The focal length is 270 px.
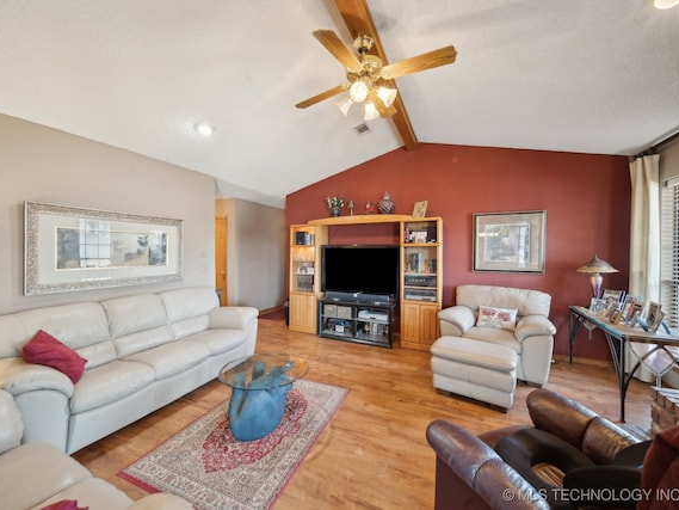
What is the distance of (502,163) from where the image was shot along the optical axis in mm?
3631

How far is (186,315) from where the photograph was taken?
309 cm

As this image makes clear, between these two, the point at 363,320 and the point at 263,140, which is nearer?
the point at 263,140

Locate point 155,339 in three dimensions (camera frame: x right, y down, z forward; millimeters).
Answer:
(-1830, 842, 2671)

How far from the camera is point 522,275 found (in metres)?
3.56

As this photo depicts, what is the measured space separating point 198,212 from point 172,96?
5.40ft

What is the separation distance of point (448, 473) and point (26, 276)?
3.23m

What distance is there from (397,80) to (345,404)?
2990 mm

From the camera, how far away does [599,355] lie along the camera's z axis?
10.7 ft

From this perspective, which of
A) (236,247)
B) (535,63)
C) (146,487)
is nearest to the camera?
(146,487)

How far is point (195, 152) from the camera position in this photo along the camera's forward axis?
315cm

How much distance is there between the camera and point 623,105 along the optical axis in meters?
2.22

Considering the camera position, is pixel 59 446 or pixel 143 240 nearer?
pixel 59 446

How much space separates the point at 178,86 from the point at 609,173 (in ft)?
15.1

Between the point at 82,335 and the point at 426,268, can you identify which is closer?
the point at 82,335

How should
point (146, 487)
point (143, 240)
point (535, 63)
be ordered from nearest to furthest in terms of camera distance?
point (146, 487) → point (535, 63) → point (143, 240)

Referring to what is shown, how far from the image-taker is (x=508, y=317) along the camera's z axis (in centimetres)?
316

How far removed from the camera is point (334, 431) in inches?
81.3

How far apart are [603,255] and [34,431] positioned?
5287mm

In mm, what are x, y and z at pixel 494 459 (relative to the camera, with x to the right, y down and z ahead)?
(581, 766, 1018)

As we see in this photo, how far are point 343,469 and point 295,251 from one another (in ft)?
11.0

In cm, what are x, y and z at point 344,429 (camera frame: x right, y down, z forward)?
(3, 135, 210)

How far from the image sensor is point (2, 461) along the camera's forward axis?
3.86 ft
